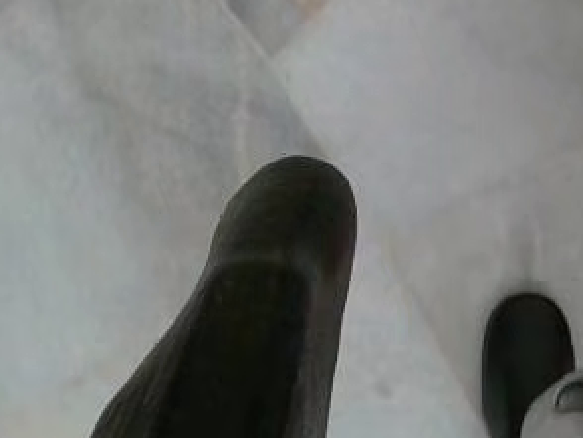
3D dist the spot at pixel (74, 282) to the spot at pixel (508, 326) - 35.0cm.
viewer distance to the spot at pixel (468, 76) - 64.5cm.
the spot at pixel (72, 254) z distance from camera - 69.5cm.
